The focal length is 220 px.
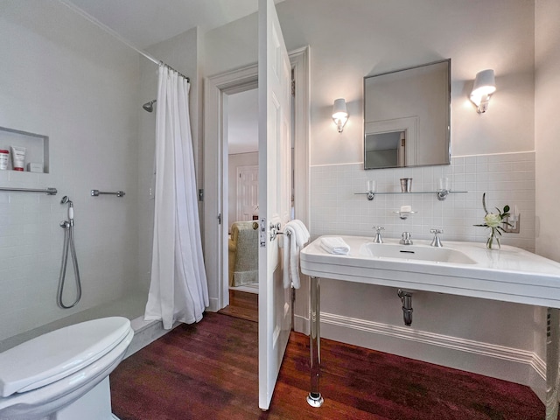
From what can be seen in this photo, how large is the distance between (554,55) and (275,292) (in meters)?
1.82

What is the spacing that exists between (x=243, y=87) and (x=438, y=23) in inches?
58.3

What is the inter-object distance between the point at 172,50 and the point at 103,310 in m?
2.51

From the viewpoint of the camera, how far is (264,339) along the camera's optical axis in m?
1.02

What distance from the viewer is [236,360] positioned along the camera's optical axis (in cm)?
141

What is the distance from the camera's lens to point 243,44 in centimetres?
192

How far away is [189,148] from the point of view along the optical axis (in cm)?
191

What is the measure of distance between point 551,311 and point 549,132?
859 mm

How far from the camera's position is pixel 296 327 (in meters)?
1.71

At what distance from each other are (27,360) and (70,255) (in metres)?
1.38

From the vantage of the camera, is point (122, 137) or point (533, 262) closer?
point (533, 262)

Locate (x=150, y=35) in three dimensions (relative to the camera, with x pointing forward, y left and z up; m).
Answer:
(2.13, 1.26, 1.70)

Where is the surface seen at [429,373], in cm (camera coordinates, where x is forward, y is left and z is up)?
(130, -88, -96)

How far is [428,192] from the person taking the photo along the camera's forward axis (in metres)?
1.39

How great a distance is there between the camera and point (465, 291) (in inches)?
33.4

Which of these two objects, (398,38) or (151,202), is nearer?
(398,38)

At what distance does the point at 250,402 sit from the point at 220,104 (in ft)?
7.29

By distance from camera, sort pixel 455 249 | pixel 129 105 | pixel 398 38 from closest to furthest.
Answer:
pixel 455 249
pixel 398 38
pixel 129 105

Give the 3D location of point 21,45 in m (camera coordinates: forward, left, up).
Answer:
(1.58, 1.86, 1.18)

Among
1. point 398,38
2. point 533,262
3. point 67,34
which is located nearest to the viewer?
point 533,262

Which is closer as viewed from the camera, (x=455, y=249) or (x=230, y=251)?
(x=455, y=249)

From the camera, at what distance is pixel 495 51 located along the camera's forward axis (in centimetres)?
125

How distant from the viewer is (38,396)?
69cm
